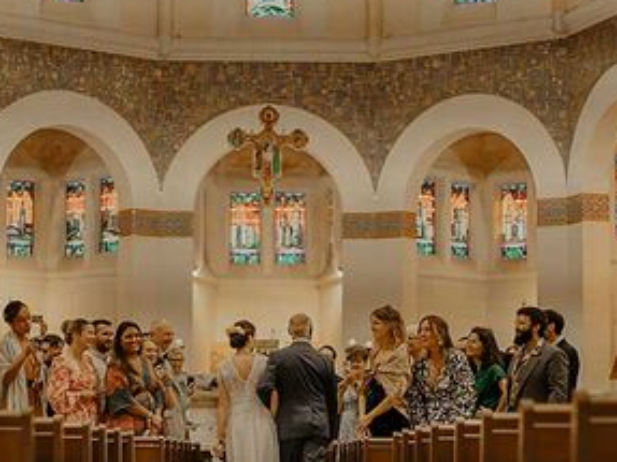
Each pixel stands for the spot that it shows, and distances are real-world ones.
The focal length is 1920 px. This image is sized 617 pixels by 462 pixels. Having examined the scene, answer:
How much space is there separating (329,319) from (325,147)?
439 cm

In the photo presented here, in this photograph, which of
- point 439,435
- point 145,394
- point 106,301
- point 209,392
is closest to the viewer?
point 439,435

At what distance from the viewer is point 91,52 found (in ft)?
93.3

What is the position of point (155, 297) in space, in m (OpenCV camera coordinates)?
(-2.26, 0.99, 28.40)

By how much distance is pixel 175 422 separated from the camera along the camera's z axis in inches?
655

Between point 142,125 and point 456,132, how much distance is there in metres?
4.70

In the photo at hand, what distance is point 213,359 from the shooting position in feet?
101

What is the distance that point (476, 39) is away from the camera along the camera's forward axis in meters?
28.3

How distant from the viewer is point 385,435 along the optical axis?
14.6 metres

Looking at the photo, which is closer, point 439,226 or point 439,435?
point 439,435

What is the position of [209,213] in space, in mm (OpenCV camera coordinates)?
(-1719, -299, 33293)

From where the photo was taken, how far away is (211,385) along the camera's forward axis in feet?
86.4

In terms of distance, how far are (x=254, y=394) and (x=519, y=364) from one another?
2669mm

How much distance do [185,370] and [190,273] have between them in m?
1.51

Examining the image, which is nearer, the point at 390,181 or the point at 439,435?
the point at 439,435

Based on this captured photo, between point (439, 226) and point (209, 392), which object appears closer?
point (209, 392)

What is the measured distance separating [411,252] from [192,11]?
4976 mm

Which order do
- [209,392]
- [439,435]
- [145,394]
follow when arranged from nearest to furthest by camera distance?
[439,435] → [145,394] → [209,392]

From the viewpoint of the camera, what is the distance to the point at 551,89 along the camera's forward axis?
27.6 m

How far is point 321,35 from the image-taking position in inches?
1159

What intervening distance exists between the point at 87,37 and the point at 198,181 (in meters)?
2.71

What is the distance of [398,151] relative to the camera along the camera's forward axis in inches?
1127

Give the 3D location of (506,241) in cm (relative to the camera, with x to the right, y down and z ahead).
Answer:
(334, 18, 3242)
